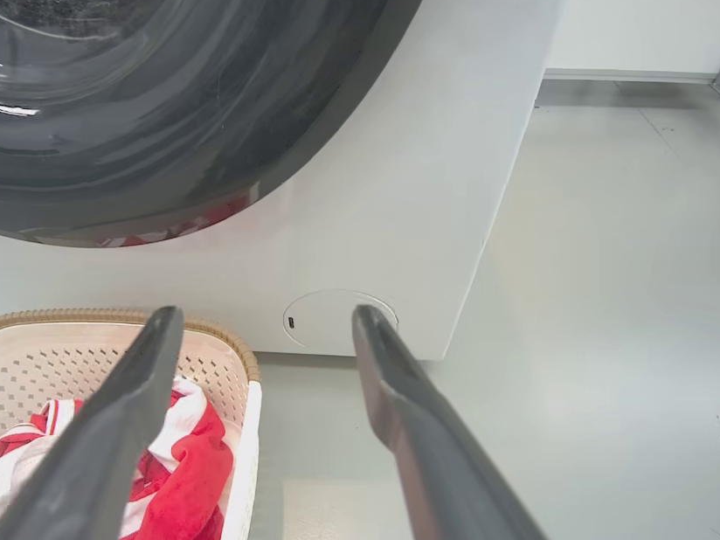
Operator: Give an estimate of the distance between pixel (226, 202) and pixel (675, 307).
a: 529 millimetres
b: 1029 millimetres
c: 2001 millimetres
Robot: a
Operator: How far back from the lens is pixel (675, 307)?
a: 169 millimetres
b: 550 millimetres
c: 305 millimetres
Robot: b
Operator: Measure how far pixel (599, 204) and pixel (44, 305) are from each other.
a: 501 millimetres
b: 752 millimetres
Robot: b
